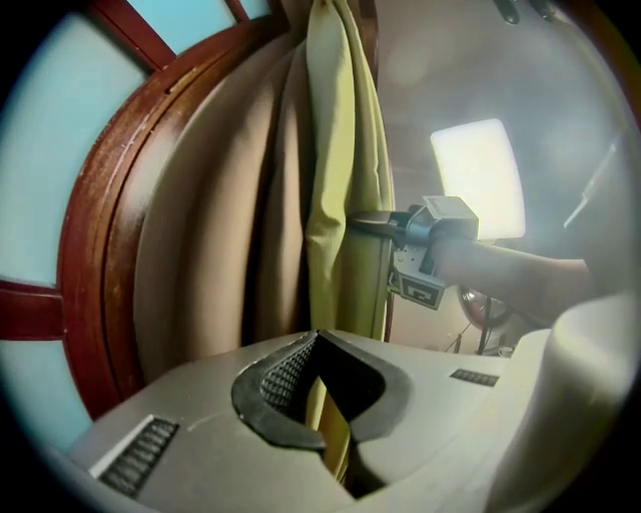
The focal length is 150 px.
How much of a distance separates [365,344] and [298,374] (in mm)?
47

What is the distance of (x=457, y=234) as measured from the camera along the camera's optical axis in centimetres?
13.7

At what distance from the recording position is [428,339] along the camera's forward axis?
0.775m

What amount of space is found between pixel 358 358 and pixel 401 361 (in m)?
0.022

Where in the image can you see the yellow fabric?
(328, 441)

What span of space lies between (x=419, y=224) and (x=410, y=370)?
0.488 ft

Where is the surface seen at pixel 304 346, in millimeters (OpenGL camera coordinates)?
(-9, -60, -91)

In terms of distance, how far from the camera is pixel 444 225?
0.138 m

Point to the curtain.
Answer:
(336,169)

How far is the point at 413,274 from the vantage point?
0.457ft

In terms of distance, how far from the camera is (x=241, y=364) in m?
0.061

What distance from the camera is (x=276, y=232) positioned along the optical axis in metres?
0.123

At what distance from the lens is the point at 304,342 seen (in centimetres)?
9.2

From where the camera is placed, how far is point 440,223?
5.47 inches

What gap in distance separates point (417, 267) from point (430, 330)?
1.002 metres

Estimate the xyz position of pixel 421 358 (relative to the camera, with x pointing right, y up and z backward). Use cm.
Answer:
(5.2, -5.2, -5.9)
